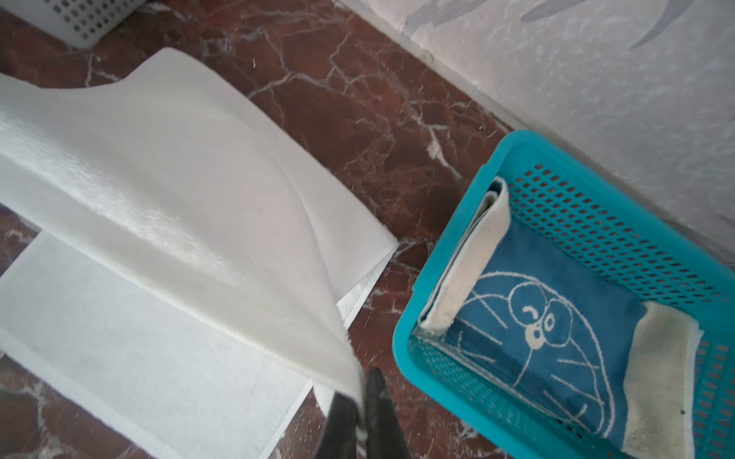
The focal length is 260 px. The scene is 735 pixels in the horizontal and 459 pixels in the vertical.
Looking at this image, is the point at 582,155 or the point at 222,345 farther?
the point at 582,155

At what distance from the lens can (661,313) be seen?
0.321 meters

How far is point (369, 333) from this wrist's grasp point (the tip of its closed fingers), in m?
0.243

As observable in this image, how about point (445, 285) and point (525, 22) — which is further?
point (525, 22)

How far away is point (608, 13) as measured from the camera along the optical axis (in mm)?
267

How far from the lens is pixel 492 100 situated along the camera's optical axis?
406 millimetres

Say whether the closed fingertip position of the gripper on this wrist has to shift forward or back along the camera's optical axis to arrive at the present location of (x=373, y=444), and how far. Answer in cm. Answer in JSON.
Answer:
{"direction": "back", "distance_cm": 3.2}

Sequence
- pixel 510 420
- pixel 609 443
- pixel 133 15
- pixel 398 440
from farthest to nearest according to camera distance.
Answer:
pixel 133 15 > pixel 609 443 > pixel 510 420 > pixel 398 440

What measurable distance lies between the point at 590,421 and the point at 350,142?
1.429 feet

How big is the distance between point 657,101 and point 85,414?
726 millimetres

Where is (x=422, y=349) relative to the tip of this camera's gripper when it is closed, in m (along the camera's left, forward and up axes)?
(-0.071, 0.186, -0.069)

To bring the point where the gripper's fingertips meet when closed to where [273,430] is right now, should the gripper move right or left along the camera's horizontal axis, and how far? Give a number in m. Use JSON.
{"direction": "left", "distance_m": 0.097}

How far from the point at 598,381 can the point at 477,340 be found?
0.157 meters

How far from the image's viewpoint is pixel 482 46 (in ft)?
1.189

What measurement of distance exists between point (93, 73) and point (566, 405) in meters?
0.716

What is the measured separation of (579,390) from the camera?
1.028 feet

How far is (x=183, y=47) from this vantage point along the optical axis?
35.7 centimetres

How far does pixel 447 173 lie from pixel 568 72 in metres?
0.184

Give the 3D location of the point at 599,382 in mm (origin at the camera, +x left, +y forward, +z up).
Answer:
(-296, 316, -174)

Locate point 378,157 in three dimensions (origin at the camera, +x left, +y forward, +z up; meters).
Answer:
(-0.027, 0.361, 0.096)

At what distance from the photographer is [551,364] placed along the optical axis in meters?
0.318

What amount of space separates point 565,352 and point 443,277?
0.199 metres

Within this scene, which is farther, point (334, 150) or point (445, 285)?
point (334, 150)

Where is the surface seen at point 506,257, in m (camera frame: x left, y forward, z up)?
(-0.190, 0.333, -0.032)

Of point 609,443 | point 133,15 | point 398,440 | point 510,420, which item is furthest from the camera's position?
point 133,15

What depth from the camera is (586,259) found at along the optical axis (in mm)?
344

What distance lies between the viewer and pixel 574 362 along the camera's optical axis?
321 millimetres
